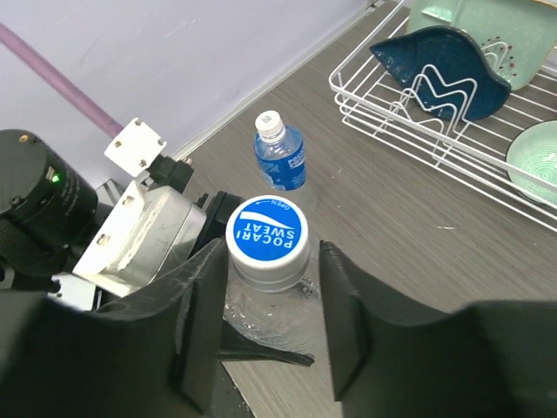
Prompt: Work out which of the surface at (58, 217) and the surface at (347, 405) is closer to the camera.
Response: The surface at (347, 405)

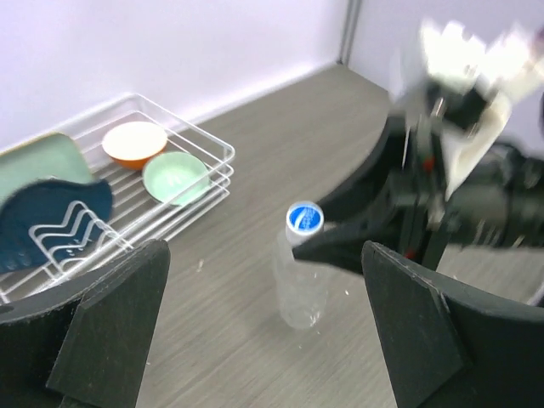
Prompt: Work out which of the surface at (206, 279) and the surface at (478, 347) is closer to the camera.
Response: The surface at (478, 347)

